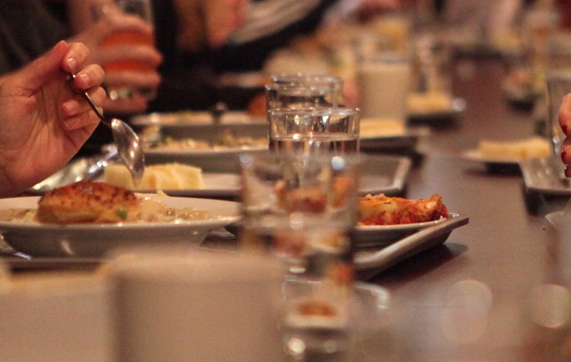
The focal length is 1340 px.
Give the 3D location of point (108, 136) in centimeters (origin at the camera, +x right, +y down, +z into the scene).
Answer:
(-31, -8, 241)

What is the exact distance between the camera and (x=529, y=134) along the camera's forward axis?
2.55 meters

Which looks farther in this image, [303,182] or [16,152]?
[16,152]

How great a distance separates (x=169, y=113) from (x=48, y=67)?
1.11m

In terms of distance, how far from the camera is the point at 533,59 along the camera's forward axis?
11.8 feet

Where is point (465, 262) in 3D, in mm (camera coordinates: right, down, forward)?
(181, 82, 1342)

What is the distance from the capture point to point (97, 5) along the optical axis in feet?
7.95

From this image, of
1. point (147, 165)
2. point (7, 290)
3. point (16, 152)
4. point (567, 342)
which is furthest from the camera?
point (147, 165)

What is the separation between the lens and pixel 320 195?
39.9 inches

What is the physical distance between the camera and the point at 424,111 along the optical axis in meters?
2.78

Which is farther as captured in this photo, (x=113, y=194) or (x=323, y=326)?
(x=113, y=194)

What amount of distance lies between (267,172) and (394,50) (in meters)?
2.97

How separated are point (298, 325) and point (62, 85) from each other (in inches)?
30.5

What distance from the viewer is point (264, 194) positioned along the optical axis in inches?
40.2

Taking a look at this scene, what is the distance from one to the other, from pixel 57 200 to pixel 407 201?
15.9 inches

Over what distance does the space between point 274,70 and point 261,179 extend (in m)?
2.59

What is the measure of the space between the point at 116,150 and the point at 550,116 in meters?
0.68

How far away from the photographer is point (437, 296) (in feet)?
3.80

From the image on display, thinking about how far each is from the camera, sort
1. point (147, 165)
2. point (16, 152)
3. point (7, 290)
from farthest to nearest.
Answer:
point (147, 165) > point (16, 152) > point (7, 290)

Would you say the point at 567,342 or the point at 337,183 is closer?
the point at 567,342

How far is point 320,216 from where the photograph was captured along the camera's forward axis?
1013 millimetres

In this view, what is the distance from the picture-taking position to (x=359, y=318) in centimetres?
84

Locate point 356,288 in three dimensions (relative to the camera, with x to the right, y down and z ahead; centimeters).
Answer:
(6, 9, 111)
